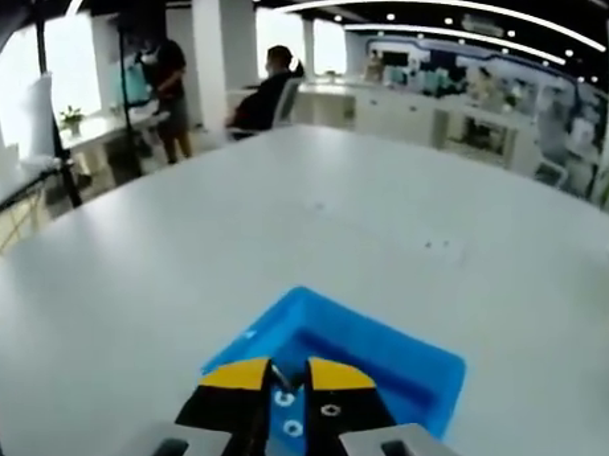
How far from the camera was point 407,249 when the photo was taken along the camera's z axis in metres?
0.388

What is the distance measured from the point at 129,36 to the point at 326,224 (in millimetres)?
1690

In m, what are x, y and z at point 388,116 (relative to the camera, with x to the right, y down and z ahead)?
(0.757, -0.975, 2.277)

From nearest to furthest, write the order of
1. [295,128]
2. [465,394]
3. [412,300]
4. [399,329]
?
[465,394] < [399,329] < [412,300] < [295,128]

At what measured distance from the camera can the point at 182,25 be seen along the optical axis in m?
3.240

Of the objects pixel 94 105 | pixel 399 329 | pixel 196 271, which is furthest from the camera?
pixel 94 105

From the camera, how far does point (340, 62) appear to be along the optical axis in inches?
207.21

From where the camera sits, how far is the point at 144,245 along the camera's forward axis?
394mm

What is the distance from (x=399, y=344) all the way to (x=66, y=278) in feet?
1.491

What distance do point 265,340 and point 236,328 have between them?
5.8cm

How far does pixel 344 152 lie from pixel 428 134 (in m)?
1.777

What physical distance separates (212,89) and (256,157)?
3304 millimetres

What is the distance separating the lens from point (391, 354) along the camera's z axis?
0.213 metres

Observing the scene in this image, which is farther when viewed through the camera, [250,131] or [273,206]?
[250,131]

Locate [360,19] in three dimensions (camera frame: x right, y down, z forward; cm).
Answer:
(122.1, -419.1, 444.5)

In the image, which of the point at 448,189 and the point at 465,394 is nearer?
the point at 465,394

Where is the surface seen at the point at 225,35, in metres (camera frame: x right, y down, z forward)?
(-0.969, -2.477, 2.876)

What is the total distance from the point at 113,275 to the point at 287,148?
1.966 ft

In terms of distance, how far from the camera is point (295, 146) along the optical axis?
2.707 feet

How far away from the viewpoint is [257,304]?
304mm

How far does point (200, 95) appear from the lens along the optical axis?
11.497ft

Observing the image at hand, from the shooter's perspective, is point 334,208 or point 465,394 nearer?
point 465,394

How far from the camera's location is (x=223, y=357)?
0.627ft
